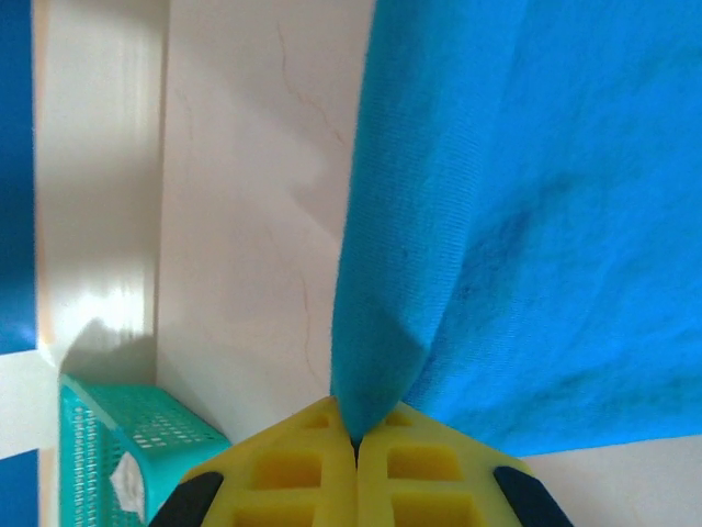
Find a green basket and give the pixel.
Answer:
(104, 434)

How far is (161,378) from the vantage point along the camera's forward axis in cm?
56.8

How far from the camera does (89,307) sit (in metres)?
0.531

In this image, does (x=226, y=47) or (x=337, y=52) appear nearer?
(x=337, y=52)

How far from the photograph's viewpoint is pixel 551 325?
0.635ft

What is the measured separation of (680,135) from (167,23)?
1.896 feet

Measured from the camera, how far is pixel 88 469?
0.541 m

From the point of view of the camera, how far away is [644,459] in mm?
207

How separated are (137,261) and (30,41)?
26.5cm

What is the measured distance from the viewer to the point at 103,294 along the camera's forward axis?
540 mm

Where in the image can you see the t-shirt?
[527,220]

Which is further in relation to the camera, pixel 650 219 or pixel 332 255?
pixel 332 255

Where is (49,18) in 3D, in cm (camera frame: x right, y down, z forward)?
(-32.3, -26.2, 45.8)

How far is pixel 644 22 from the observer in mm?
170

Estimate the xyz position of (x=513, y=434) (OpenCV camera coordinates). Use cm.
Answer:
(7.8, 8.3, 20.7)

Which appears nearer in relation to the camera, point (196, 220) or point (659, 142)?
point (659, 142)

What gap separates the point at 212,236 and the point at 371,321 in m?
0.422

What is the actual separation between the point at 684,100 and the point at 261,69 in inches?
13.09

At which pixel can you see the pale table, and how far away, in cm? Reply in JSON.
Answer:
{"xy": [252, 220], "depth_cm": 41.5}

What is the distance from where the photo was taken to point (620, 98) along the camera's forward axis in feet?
0.579
